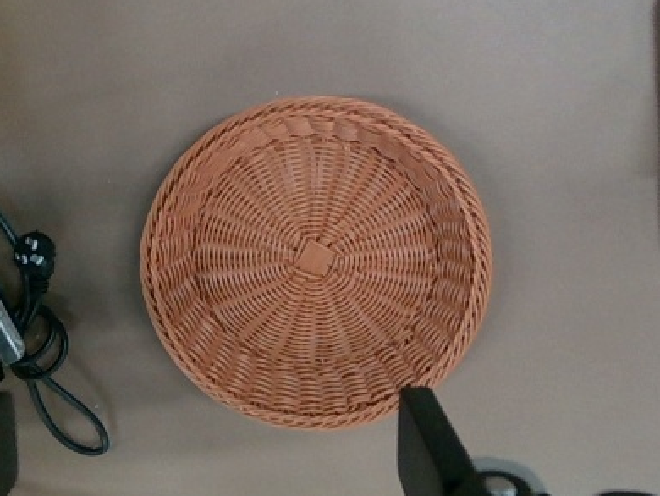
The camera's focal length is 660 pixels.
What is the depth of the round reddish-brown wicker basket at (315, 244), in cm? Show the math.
Real span ≈ 28.8 cm
Edges: (143, 262), (489, 262)
Apparent span = 489 - 143 = 346 px
Distance = focal length · real span / apparent span = 660 · 28.8 / 346 = 54.9 cm
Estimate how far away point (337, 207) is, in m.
0.576
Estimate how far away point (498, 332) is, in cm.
61.7
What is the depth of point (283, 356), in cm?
60.8
